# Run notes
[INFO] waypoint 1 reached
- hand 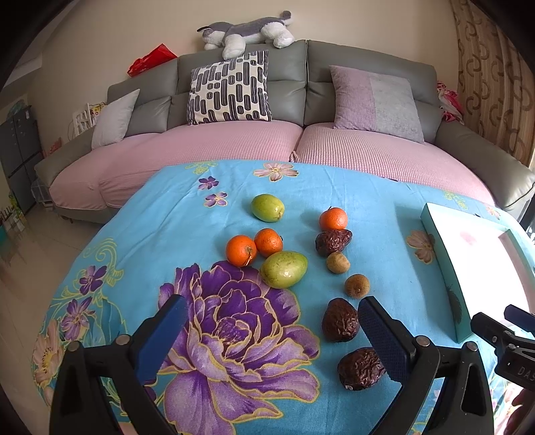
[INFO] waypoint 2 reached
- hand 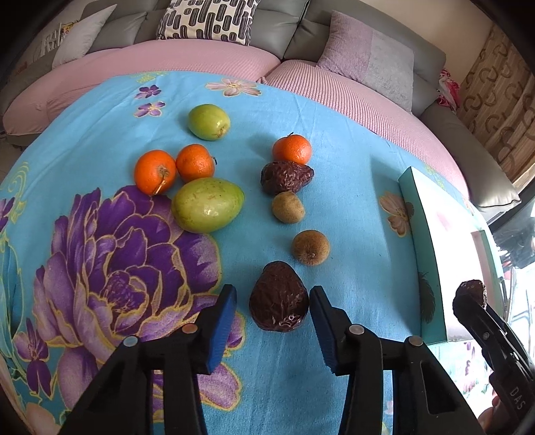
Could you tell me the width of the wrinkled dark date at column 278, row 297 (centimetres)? 3.3
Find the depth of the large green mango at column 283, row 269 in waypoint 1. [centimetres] 19.3
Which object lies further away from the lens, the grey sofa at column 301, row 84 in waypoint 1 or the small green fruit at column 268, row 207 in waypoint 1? grey sofa
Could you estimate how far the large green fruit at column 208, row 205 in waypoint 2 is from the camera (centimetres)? 12.0
